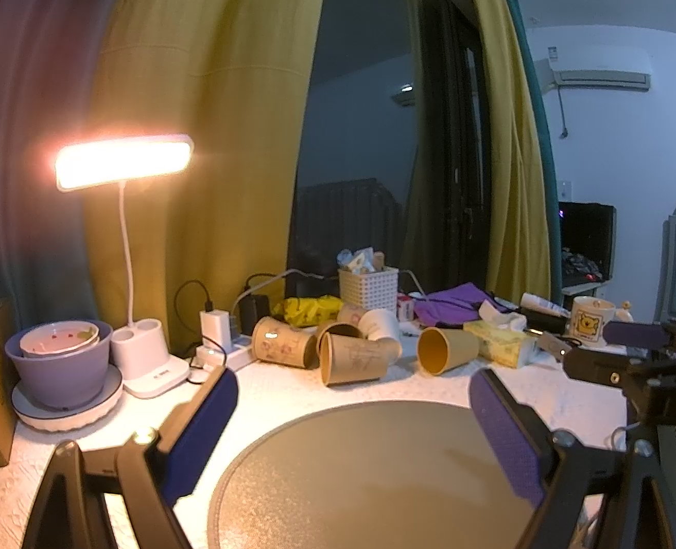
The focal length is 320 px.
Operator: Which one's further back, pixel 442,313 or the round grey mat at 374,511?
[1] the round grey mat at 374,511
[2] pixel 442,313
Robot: 2
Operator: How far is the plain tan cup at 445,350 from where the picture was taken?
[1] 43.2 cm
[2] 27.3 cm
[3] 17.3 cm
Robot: 1
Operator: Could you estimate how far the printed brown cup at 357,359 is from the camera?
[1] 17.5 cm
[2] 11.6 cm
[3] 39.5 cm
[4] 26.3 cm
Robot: 3
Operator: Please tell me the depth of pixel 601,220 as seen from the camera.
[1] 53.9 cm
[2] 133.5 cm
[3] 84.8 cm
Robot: 2
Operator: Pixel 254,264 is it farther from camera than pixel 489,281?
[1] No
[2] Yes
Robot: 1
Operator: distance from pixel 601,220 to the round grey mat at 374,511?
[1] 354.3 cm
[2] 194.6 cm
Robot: 2
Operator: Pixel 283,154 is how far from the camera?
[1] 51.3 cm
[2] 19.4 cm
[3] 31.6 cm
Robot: 1
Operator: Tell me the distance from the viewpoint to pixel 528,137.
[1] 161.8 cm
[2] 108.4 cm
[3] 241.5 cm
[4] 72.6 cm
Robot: 2
